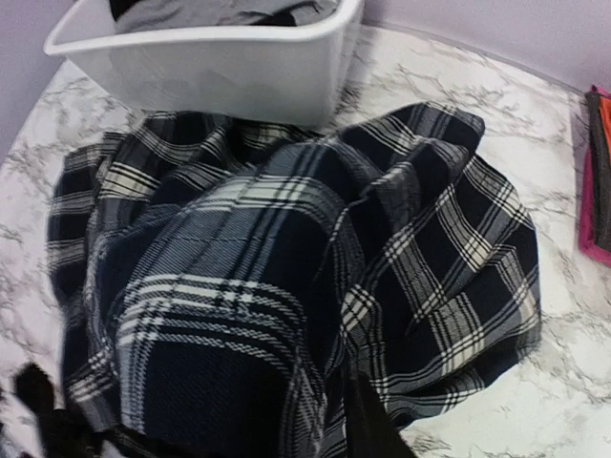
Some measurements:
[INFO] the point at (492, 82) vs the point at (282, 35) nearer: the point at (282, 35)
[INFO] the point at (492, 82) / the point at (53, 49) distance: 535 mm
[INFO] nearest pick (the point at (53, 49), the point at (469, 19)): the point at (53, 49)
[INFO] depth to the point at (465, 426): 250 mm
[INFO] the point at (561, 72) camera depth: 346 mm
[INFO] the point at (195, 22) z-depth: 358 mm
[INFO] the point at (561, 72) ↔ the point at (195, 22) distance: 533 mm
